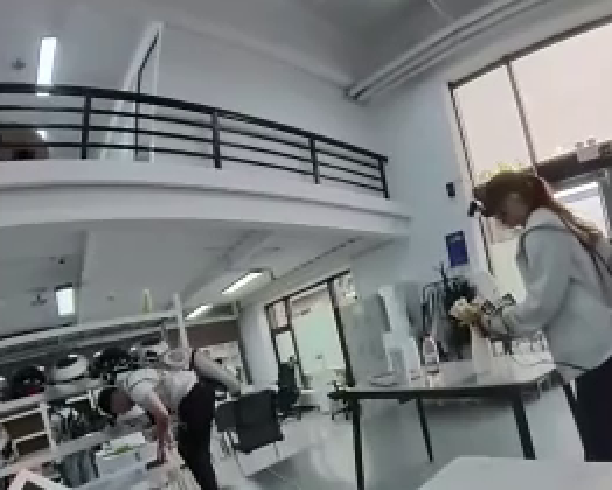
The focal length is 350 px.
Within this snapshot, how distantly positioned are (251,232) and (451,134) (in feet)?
9.78

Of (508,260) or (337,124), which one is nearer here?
(508,260)

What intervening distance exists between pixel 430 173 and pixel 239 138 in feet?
8.32

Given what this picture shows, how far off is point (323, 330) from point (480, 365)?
5.04m

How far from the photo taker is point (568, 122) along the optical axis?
3719 millimetres

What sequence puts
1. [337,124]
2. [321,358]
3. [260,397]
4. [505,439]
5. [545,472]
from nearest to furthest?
1. [545,472]
2. [505,439]
3. [260,397]
4. [337,124]
5. [321,358]

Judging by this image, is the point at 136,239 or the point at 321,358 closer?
the point at 136,239

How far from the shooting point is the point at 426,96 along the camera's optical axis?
17.120 ft

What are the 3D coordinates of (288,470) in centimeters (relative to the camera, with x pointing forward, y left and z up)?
(291.0, 29.2, -199.8)

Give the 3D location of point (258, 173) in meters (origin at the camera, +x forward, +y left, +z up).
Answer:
(4.326, 0.542, 0.795)

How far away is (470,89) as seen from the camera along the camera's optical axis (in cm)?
488.6

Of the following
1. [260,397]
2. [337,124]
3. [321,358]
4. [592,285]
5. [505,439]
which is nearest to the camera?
[592,285]

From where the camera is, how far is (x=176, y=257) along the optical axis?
5.10m

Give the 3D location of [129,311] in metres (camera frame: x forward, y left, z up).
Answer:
(6.742, 3.286, -1.038)

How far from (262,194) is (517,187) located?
3.02 m

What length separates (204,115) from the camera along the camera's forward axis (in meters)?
4.22

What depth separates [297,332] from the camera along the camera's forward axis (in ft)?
22.57

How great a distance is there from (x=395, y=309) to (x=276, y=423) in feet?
7.50

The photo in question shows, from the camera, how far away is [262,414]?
145.36 inches

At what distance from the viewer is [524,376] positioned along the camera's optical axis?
3.521 ft

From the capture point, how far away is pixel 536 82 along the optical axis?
13.543 feet

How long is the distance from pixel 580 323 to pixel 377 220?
4.06m

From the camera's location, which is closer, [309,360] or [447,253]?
[447,253]
